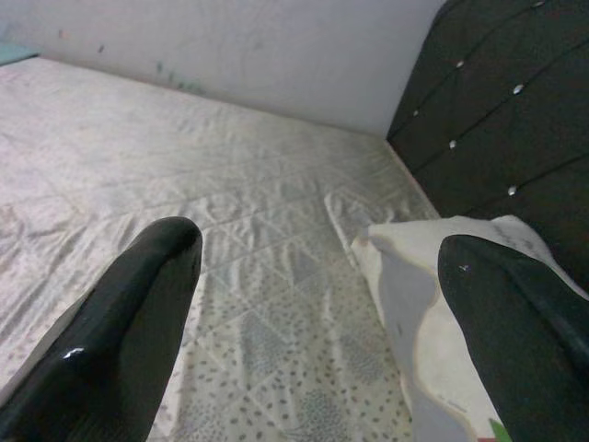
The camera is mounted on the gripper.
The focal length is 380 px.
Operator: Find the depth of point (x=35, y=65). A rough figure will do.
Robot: approx. 110 cm
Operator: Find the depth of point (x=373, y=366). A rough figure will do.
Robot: approx. 54 cm
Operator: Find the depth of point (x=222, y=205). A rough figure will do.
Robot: approx. 76 cm
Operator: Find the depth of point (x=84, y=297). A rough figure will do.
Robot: approx. 7 cm
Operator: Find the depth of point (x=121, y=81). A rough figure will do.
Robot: approx. 119 cm
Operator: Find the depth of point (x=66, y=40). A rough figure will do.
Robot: approx. 117 cm
